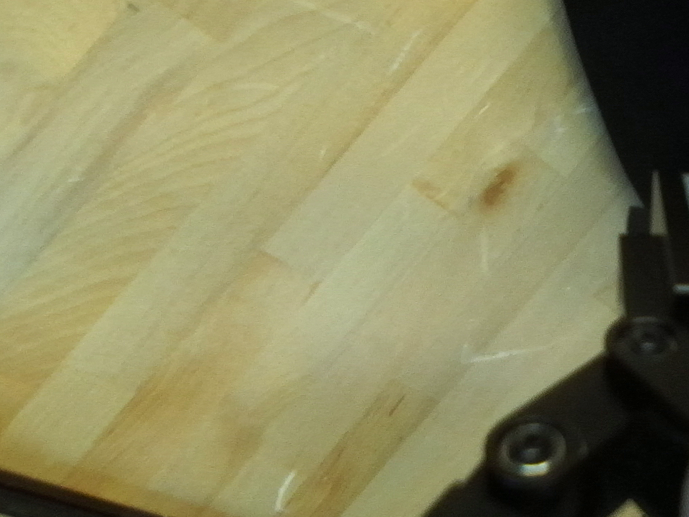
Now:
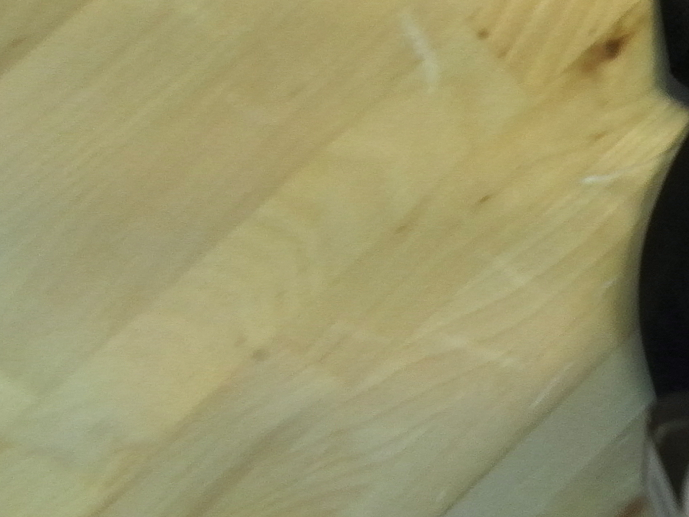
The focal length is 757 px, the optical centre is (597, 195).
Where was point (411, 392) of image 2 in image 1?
[277, 50]
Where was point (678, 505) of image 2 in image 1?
on the gripper
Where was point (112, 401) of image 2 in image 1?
[13, 43]
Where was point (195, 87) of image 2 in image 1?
out of view
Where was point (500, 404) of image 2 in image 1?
[361, 67]
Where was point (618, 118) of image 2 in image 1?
out of view
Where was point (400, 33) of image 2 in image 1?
out of view
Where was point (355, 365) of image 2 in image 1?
[220, 22]
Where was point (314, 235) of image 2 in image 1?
out of view
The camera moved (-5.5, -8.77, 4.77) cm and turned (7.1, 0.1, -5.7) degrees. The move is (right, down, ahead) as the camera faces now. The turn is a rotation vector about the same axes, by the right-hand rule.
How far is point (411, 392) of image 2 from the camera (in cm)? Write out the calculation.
Match in image 1: (277, 50)
Lens distortion: small
With the camera's turn undone = (277, 50) rotated by (-7.1, -0.1, 5.7) degrees = (292, 115)
Parallax in y = 115 - 392 = -277 px
Pixels from centre = 115 - 195 = -80 px
Depth = (focal length × move down - pixels from centre × move ahead) / parallax = (757 × (-8.77) - (-80) × 4.77) / (-277) = (-6638.89 - (-381.6)) / (-277) = -6257.29 / (-277) = 22.6 cm
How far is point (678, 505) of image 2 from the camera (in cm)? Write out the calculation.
Match in image 1: it moves with the camera, so can't triangulate
Depth by eye ≈ 9.0 cm
